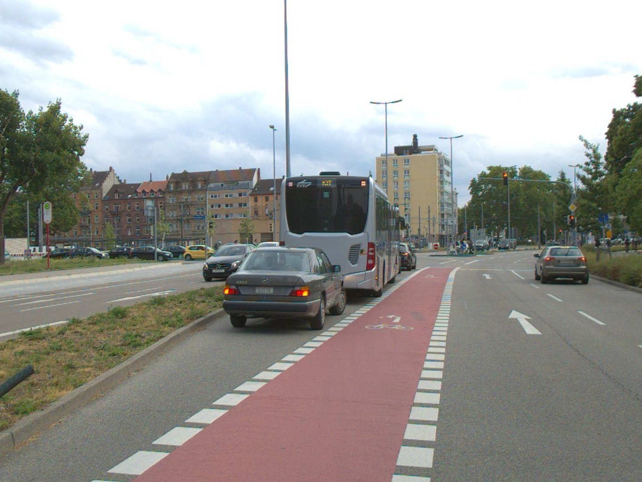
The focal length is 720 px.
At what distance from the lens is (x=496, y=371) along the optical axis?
356 inches

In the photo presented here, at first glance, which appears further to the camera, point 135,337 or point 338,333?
point 338,333

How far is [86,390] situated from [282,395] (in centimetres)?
192

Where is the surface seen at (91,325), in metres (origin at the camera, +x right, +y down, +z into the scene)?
(-4.14, 1.44, 12.87)

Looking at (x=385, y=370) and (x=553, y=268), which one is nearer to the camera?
(x=385, y=370)

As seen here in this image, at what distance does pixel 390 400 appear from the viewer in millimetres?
7111

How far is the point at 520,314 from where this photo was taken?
16430 mm

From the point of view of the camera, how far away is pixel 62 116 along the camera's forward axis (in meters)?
44.3

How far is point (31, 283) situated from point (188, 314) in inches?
791

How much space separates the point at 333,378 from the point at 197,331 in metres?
4.65

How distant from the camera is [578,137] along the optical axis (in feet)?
120

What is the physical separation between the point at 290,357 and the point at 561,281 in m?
22.3

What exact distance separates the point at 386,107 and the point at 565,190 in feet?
50.4

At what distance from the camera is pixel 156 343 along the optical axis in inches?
401

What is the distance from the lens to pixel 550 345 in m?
11.3

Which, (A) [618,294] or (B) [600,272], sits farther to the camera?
(B) [600,272]

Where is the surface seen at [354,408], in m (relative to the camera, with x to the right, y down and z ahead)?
(0.32, 1.52, 6.92)

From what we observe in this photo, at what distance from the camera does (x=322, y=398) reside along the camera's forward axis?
7.18 m

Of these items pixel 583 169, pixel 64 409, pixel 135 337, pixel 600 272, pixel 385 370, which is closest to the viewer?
pixel 64 409

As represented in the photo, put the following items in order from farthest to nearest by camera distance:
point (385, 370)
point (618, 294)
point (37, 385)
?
point (618, 294), point (385, 370), point (37, 385)

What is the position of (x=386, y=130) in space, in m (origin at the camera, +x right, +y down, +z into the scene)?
(5.32, -8.59, 59.70)

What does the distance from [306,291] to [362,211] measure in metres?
6.81

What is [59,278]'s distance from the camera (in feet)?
112
